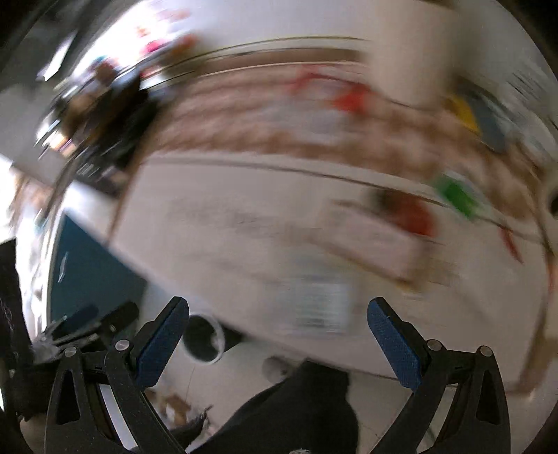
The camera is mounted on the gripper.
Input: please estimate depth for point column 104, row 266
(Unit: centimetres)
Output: 94.5
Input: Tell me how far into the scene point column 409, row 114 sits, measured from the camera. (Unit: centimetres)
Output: 25.4
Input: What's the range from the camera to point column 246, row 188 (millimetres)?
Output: 304
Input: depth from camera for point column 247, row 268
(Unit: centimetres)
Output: 27.3
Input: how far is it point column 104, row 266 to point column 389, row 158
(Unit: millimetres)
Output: 1375
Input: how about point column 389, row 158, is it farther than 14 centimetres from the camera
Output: yes
